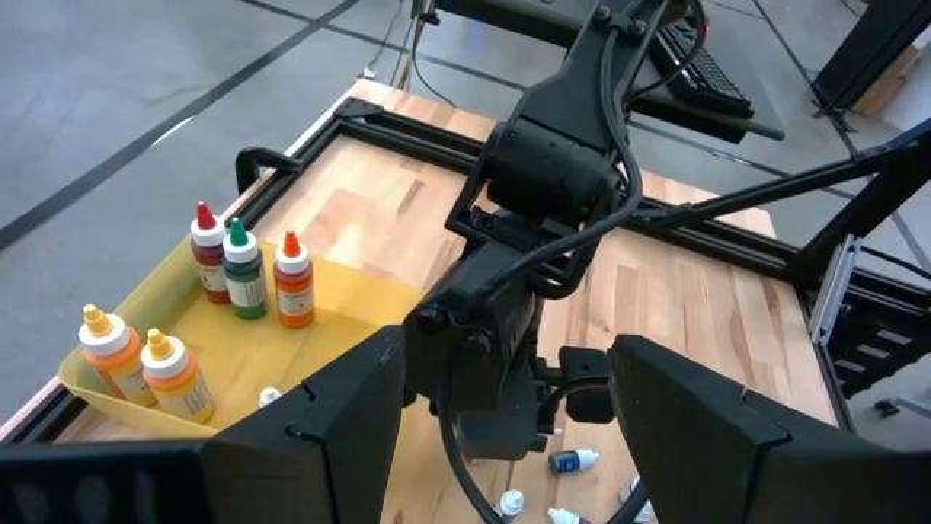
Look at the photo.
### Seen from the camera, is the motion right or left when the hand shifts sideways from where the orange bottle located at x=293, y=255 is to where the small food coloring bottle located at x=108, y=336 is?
left

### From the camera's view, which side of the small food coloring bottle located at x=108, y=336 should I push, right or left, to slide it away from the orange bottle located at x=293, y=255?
right

